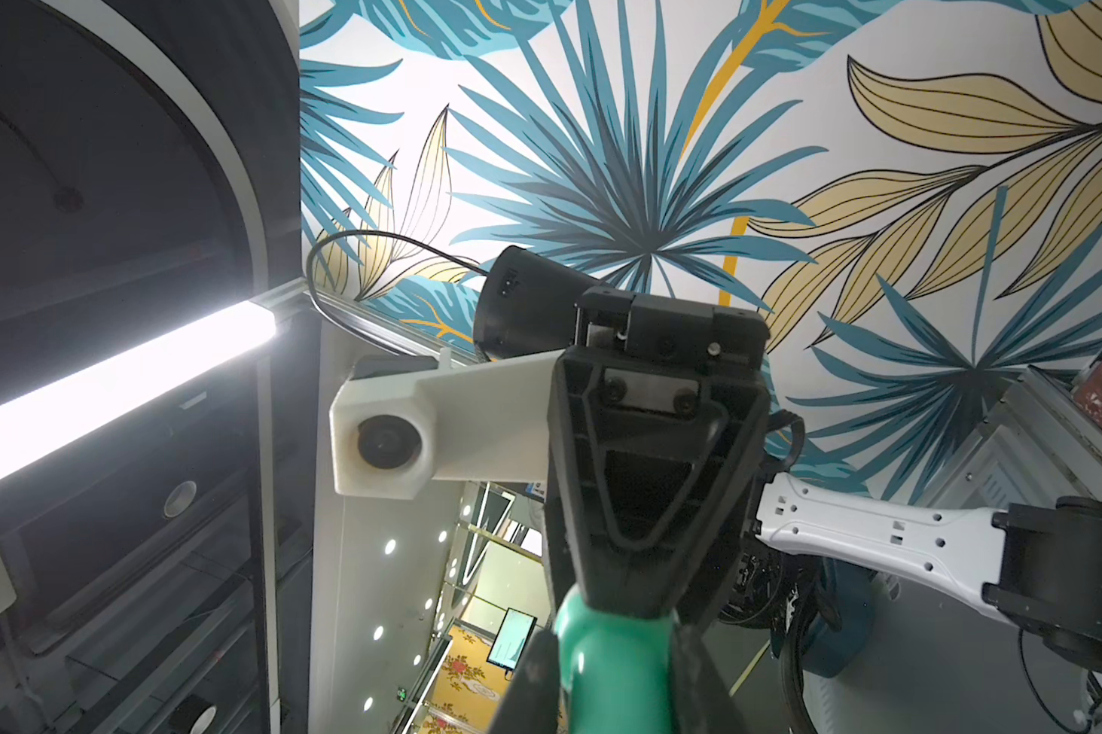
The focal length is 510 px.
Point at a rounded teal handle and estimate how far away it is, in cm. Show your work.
Location: (617, 717)
Edge pixels: (566, 705), (671, 704)
Size in the image = sqrt((671 - 566)**2 + (705 - 704)**2) = 105 px
Physical size ~ 1.6 cm
Depth = focal length * physical size / size in the image = 510 * 1.6 / 105 = 7.8 cm
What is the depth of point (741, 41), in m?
0.51
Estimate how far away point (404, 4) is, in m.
0.56
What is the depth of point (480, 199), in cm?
63.9
